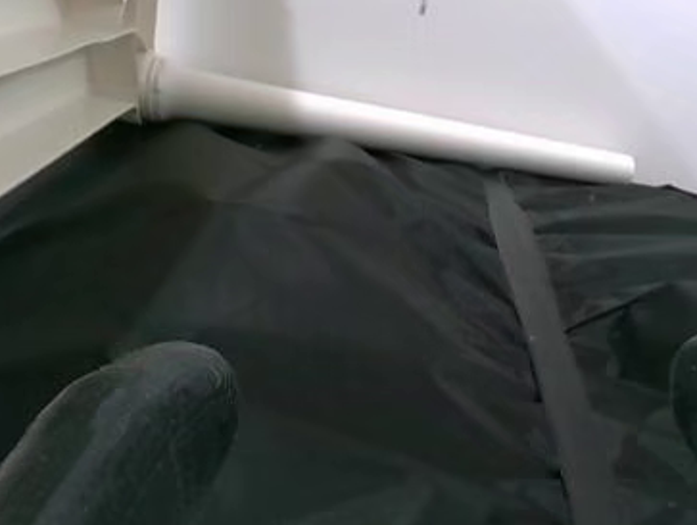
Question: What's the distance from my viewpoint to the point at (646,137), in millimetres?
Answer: 579 millimetres.

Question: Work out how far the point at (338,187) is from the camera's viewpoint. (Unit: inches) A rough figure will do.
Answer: 16 inches.

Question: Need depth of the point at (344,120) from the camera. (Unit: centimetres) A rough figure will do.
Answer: 57 centimetres.

